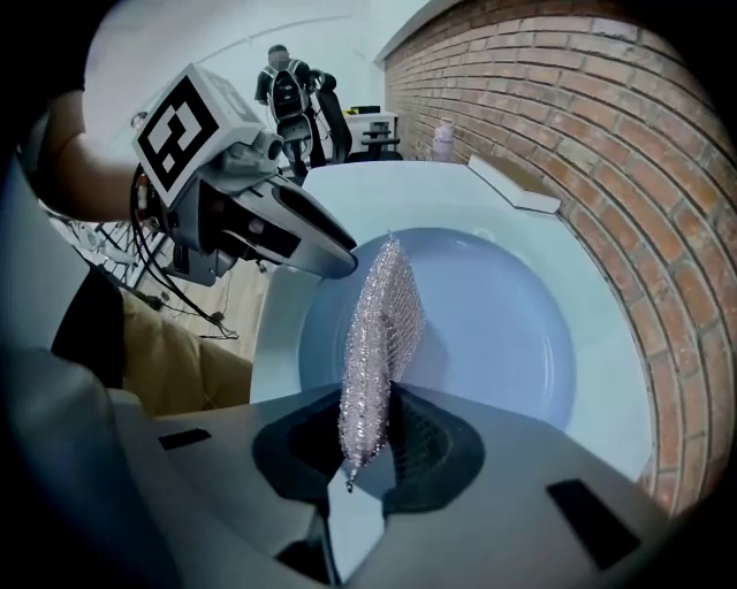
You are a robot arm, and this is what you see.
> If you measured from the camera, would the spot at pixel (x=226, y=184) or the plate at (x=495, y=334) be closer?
spot at pixel (x=226, y=184)
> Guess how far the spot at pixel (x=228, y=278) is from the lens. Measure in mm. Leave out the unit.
1191
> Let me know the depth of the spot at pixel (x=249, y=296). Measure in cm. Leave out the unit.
111.3
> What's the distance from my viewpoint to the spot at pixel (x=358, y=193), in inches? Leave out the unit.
11.9
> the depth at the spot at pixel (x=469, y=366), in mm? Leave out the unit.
141
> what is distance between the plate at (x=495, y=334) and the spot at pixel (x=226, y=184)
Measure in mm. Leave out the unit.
253
